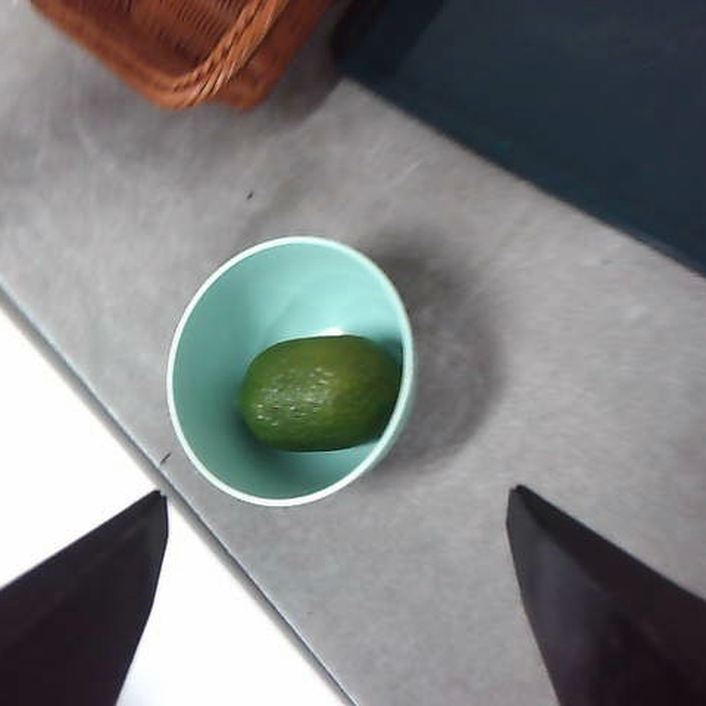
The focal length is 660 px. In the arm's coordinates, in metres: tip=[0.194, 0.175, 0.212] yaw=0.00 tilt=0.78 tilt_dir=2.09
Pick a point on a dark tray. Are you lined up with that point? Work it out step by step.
Dark tray: pixel (646, 111)
Spot straight below the gripper: (523, 532)
Gap right in the picture ≈ 0.067 m
Gap up in the picture ≈ 0.184 m
Picture right, in the arm's axes = (cos(yaw), sin(yaw)) = (cos(0.00), sin(0.00)) = (1.000, 0.000)
Picture up, in the arm's axes = (-sin(yaw), cos(yaw)) = (0.000, 1.000)
Move = gap right · picture right + gap up · picture up = 0.067 · (1.000, 0.000) + 0.184 · (0.000, 1.000) = (0.067, 0.184) m
Goal = tip + move = (0.194, 0.175) + (0.067, 0.184) = (0.261, 0.359) m
Distance to move = √(0.067² + 0.184²) = 0.196 m
Lined up (within 0.02 m)? 0.196 ≥ 0.02, so no
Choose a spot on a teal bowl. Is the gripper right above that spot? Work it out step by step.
Teal bowl: pixel (287, 287)
Spot straight below the gripper: (523, 532)
Gap right in the picture ≈ -0.100 m
Gap up in the picture ≈ 0.115 m
Picture right, in the arm's axes = (cos(yaw), sin(yaw)) = (cos(0.00), sin(0.00)) = (1.000, 0.000)
Picture up, in the arm's axes = (-sin(yaw), cos(yaw)) = (0.000, 1.000)
Move = gap right · picture right + gap up · picture up = -0.100 · (1.000, 0.000) + 0.115 · (0.000, 1.000) = (-0.100, 0.115) m
Goal = tip + move = (0.194, 0.175) + (-0.100, 0.115) = (0.094, 0.290) m
Distance to move = √((-0.100)² + 0.115²) = 0.152 m
Lined up (within 0.02 m)? 0.152 ≥ 0.02, so no
